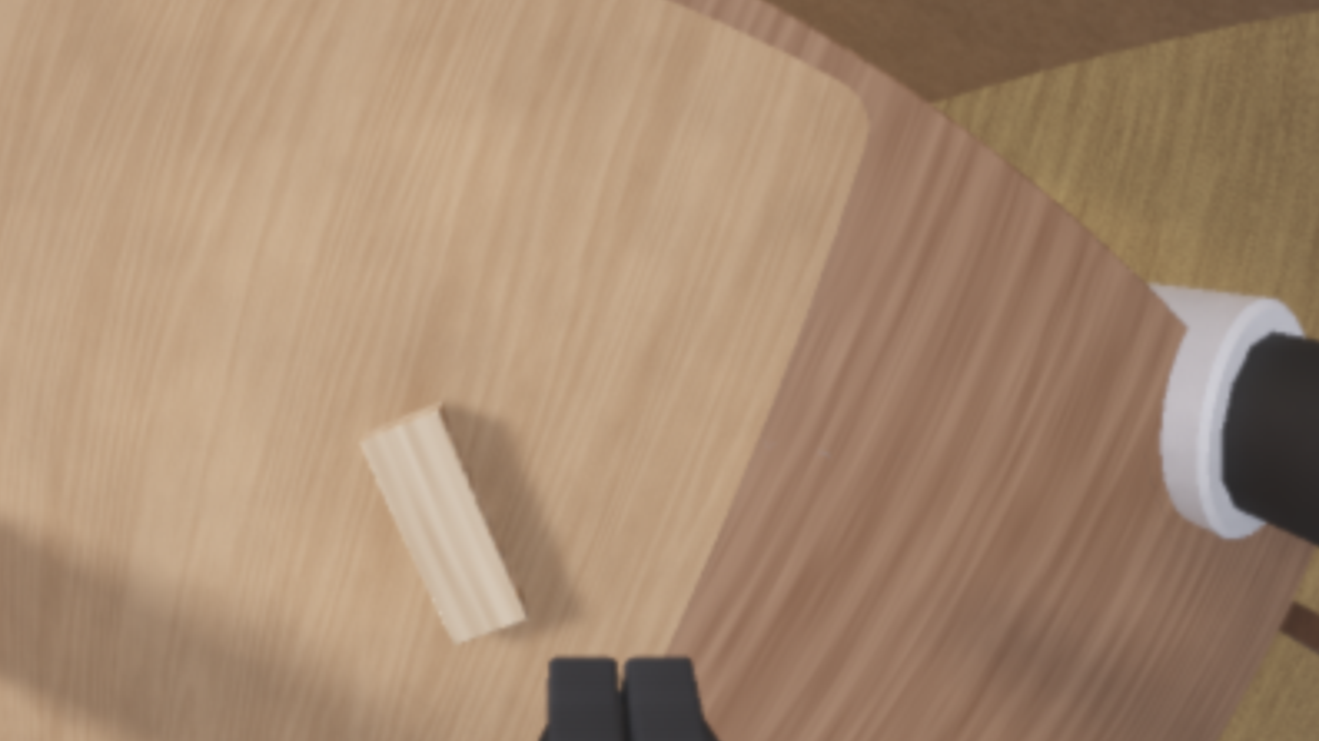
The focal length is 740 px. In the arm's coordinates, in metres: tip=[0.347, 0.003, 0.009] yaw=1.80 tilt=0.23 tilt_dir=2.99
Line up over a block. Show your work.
Block: at (446, 523)
Spot straight below the gripper: (556, 489)
Gap right in the image ≈ -0.026 m
Gap up in the image ≈ -0.005 m
Image right, in the arm's axes = (cos(yaw), sin(yaw)) = (cos(1.80), sin(1.80)) = (-0.227, 0.974)
Image up, in the arm's axes = (-sin(yaw), cos(yaw)) = (-0.974, -0.227)
Move = gap right · image right + gap up · image up = -0.026 · (-0.227, 0.974) + (-0.005) · (-0.974, -0.227) = (0.011, -0.024) m
New position = tip + move = (0.347, 0.003) + (0.011, -0.024) = (0.358, -0.021) m
Distance to move = √(0.011² + (-0.024)²) = 0.026 m
Lined up before the move (within 0.02 m)? 0.026 ≥ 0.02, so no
